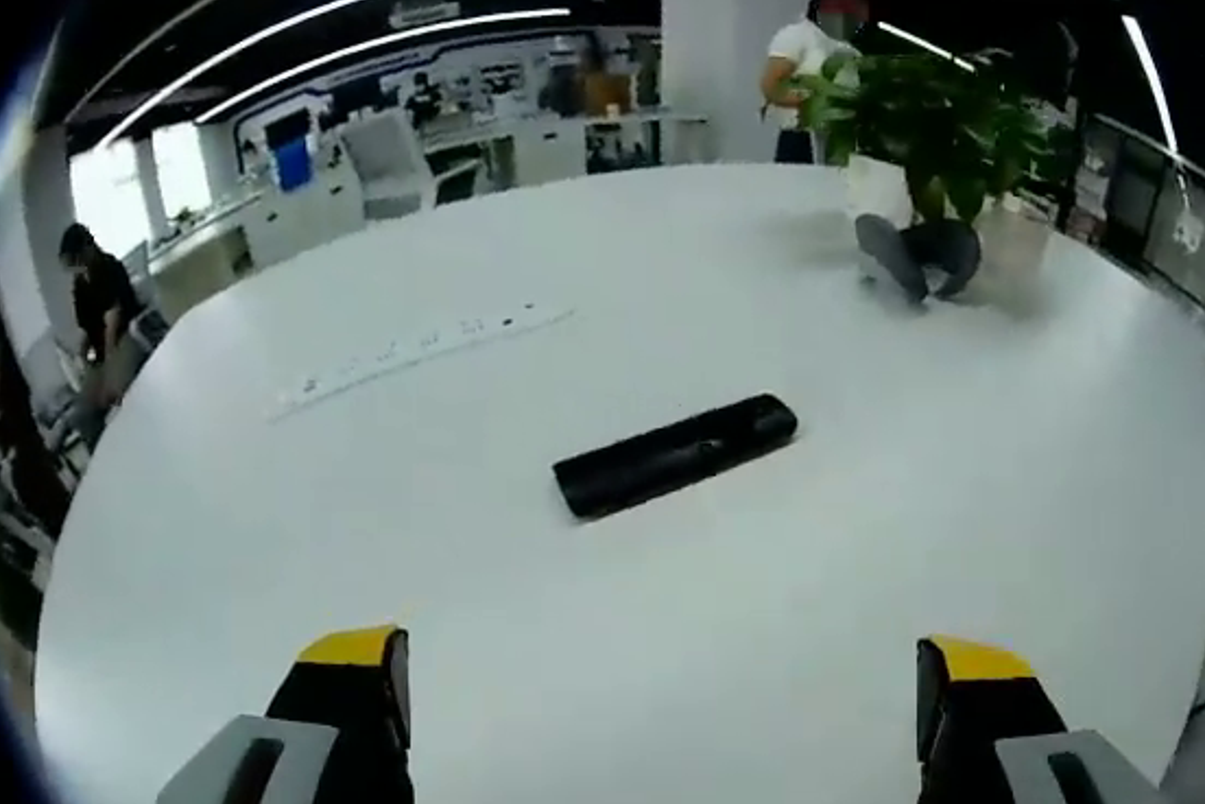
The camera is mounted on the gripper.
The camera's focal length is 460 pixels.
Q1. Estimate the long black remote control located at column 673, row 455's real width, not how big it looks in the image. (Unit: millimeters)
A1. Maybe 39 millimeters.

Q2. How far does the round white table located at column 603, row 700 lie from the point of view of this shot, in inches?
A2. 6.6 inches.

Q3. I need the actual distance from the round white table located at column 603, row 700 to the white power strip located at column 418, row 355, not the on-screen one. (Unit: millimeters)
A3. I'd say 328 millimeters.

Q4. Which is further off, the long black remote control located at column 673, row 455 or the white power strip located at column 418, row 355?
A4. The farther one is the white power strip.

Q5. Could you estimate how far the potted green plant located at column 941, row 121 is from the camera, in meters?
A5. Around 0.378 meters.

